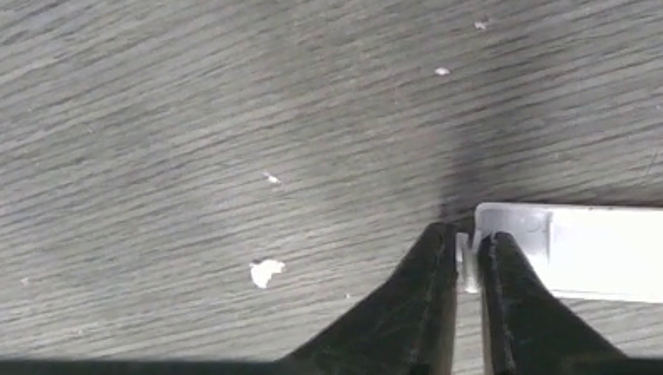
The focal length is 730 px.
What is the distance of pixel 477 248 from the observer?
152mm

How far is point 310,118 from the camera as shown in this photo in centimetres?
14.5

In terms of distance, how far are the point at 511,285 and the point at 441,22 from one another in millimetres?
49

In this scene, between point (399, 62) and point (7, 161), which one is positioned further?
point (7, 161)

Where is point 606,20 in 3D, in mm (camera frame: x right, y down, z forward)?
(47, -28, 116)

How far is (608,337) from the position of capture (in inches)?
6.15

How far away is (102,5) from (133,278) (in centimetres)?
7.0

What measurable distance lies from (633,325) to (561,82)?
0.063m

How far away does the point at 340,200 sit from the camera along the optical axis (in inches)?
6.10

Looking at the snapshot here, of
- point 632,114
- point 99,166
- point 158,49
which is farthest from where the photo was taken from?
point 99,166

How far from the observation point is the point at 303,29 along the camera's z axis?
0.134m

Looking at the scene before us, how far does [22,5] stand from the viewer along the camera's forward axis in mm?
149

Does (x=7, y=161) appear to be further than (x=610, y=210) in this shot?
Yes

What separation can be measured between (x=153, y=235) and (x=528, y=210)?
86mm

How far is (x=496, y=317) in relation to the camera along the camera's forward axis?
96mm

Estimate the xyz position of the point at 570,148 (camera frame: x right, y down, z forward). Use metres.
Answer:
(0.045, -0.007, 0.132)

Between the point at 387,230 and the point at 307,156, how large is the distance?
2.3 centimetres

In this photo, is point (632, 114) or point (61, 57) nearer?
point (632, 114)

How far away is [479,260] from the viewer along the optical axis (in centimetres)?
14.8

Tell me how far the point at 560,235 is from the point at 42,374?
12.0cm

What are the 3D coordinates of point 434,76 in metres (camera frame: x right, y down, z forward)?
(0.019, -0.021, 0.132)

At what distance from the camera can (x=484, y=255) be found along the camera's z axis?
13.4 cm

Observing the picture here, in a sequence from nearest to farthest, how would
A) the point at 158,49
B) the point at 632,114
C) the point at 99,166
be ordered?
the point at 632,114 → the point at 158,49 → the point at 99,166
